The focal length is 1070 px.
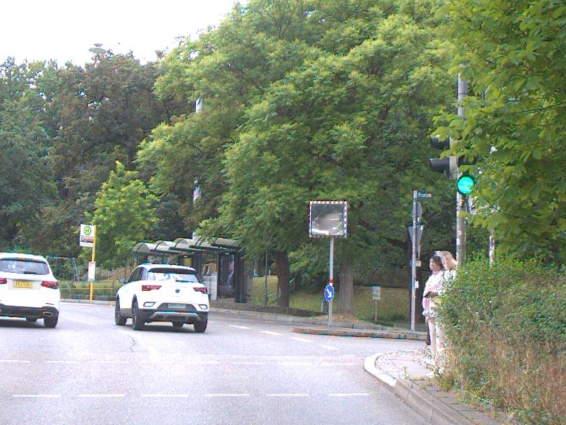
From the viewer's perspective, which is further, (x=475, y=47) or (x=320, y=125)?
(x=320, y=125)

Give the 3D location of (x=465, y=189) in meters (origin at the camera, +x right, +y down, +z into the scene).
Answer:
(2.19, -0.26, 12.78)

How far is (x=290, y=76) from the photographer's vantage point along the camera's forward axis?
33.5m

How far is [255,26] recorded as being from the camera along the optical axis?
36.2 m

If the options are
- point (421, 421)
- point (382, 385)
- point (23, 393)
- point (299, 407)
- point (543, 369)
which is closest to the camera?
point (543, 369)

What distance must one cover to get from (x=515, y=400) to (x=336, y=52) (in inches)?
1053

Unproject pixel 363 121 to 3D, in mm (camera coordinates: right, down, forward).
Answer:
(2445, -2605, 32556)

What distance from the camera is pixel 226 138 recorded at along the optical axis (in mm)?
38191

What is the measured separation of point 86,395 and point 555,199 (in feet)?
17.6

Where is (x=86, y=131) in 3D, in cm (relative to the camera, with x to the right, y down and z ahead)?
(-1246, -491, 6776)

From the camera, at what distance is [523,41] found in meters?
10.8

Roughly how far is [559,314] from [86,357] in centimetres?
940

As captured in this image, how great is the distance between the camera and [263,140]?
33.1 metres

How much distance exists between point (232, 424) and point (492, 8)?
453cm

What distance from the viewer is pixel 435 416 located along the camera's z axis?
33.3 ft

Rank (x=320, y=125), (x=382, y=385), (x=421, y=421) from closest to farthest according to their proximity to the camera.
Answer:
(x=421, y=421) → (x=382, y=385) → (x=320, y=125)

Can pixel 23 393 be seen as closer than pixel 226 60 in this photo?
Yes

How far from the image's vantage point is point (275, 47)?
3428 centimetres

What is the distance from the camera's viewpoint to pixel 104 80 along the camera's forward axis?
65.9m

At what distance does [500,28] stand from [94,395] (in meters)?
5.68

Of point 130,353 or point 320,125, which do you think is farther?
point 320,125

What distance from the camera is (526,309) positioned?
9343mm

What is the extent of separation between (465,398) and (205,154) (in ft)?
93.1
